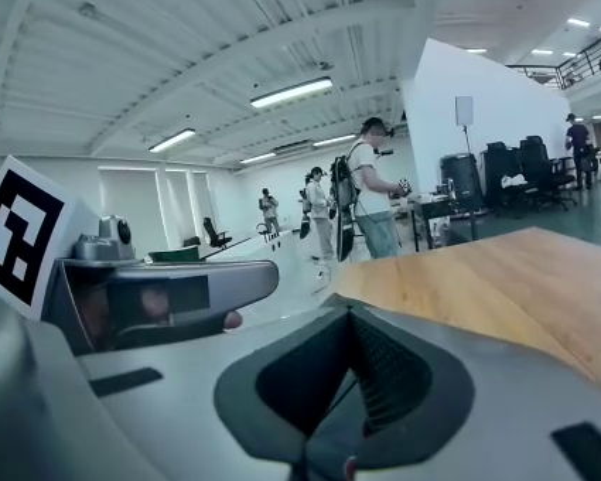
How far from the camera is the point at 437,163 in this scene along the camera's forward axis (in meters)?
2.847

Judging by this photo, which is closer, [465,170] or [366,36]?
[366,36]

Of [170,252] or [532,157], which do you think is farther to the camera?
[170,252]

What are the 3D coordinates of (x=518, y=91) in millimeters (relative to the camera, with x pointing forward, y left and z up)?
(2128, -4155, 2848)

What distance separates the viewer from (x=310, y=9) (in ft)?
4.469

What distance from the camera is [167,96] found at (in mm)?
2274

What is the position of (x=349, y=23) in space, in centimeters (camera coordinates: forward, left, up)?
(138.3, -36.1, 207.2)

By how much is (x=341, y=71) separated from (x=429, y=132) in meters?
1.697

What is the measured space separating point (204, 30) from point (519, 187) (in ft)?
14.215

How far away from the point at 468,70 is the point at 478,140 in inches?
57.73

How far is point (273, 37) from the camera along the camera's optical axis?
1634mm

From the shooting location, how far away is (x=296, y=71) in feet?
8.194

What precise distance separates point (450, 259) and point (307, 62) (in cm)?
300.7

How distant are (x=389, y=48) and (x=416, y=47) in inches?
18.72

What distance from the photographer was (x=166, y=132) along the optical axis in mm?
3728

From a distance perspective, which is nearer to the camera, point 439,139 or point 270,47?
point 270,47

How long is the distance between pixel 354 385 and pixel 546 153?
4.126m

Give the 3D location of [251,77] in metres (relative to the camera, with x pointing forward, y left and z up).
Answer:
(2.519, 0.808, 2.238)

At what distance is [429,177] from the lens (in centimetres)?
282.2

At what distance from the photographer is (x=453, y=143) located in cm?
273.5

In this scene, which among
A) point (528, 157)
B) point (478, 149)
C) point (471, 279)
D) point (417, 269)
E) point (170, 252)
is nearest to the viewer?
point (471, 279)

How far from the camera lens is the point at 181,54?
5.866 ft

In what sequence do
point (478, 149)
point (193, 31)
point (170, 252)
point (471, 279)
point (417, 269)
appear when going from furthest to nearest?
point (170, 252) > point (478, 149) > point (193, 31) > point (417, 269) > point (471, 279)
